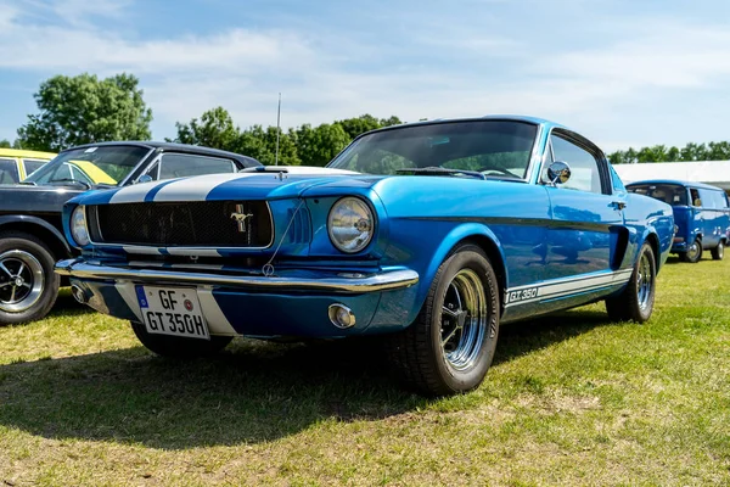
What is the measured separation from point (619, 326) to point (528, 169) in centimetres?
194

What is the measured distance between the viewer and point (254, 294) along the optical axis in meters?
2.70

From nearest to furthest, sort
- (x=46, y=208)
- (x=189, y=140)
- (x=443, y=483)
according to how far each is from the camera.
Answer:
(x=443, y=483) < (x=46, y=208) < (x=189, y=140)

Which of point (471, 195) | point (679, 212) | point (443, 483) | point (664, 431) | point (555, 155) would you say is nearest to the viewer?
point (443, 483)

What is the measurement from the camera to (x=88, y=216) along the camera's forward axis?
3445mm

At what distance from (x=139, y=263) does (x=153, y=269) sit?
18cm

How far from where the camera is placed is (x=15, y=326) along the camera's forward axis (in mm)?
5055

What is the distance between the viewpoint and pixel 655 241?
5.72 meters

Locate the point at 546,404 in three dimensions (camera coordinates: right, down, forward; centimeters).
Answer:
(82, 72, 305)

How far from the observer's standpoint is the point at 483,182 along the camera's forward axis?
336 cm

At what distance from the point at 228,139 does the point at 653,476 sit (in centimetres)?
4087

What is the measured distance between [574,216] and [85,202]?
9.02ft

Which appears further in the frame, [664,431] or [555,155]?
[555,155]

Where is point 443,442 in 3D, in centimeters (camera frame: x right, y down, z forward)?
(29, 75, 255)

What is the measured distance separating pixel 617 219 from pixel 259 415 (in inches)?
120

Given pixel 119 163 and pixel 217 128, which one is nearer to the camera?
pixel 119 163

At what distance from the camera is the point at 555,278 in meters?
3.89

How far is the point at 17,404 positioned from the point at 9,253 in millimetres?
2427

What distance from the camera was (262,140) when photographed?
1720 inches

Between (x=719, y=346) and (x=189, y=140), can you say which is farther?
(x=189, y=140)

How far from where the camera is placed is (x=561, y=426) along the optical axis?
2730mm

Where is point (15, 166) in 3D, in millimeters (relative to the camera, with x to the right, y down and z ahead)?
(-4195, -927, 8156)

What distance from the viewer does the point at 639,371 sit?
12.0 ft
